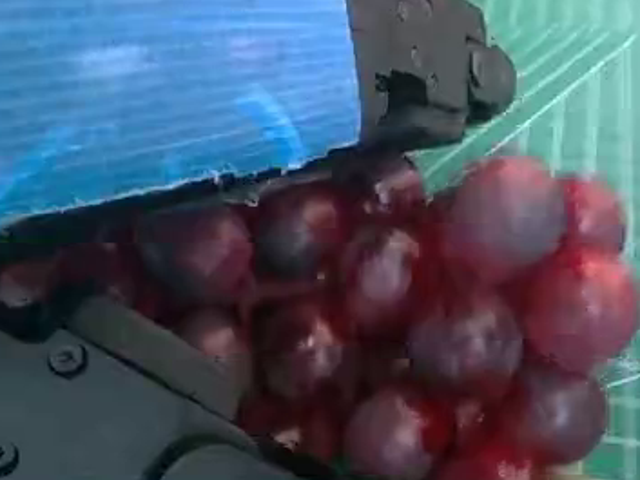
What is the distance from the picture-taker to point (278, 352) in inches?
4.14

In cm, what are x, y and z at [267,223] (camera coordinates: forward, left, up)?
(10.5, 0.7, 0.2)

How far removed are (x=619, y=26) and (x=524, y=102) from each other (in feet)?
0.200

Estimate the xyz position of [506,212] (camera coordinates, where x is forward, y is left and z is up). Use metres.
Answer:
(0.096, -0.025, 0.004)

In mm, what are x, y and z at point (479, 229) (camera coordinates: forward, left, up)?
(98, -22, 1)

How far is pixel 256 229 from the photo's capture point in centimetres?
10.5

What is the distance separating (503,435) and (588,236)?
31 millimetres

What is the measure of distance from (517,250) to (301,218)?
31mm

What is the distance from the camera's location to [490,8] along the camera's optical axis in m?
0.270

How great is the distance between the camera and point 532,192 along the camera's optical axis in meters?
0.096

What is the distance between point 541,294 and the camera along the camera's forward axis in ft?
0.315

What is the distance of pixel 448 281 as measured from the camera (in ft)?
0.335

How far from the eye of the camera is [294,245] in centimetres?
10.5

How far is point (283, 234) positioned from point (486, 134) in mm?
121

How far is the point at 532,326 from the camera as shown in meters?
0.097

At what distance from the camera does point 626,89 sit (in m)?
0.219
